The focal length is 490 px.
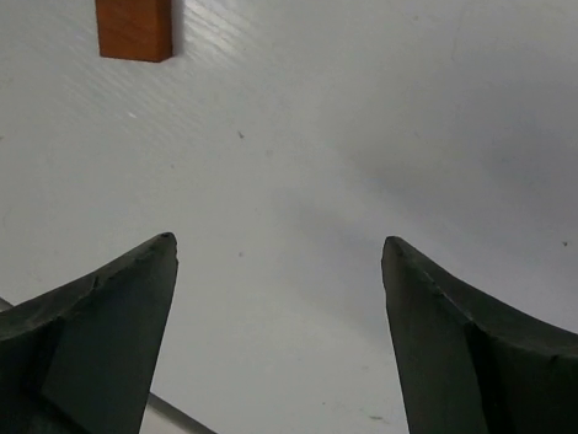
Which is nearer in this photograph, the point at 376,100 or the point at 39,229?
the point at 376,100

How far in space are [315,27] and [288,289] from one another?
0.462 ft

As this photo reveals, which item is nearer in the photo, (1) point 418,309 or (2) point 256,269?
(1) point 418,309

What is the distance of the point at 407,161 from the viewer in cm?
22.4

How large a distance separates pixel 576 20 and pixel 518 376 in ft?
0.584

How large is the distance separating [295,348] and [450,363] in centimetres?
21.1

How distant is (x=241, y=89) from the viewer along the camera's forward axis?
0.223 metres

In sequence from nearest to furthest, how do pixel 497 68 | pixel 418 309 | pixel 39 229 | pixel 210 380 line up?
pixel 418 309
pixel 497 68
pixel 39 229
pixel 210 380

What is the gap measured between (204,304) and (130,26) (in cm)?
16.0

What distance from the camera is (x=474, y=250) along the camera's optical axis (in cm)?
23.9

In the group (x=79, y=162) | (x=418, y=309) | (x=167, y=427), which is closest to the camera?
(x=418, y=309)

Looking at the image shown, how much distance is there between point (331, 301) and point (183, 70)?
145mm

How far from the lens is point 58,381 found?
0.276ft

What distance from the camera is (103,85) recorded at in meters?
0.235

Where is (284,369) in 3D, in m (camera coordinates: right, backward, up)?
(-0.003, -0.302, -0.093)

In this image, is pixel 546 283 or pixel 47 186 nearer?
pixel 546 283

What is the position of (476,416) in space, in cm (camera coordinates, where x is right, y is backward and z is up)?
(2.9, -7.7, -3.1)

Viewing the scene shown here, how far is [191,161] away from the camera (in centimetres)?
24.6

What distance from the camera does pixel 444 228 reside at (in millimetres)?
237

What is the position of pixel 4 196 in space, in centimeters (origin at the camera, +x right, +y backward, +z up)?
(-16.6, -28.0, 1.2)

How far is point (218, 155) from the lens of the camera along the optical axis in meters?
0.242

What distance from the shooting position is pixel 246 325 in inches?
11.46

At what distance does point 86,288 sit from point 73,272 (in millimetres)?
218
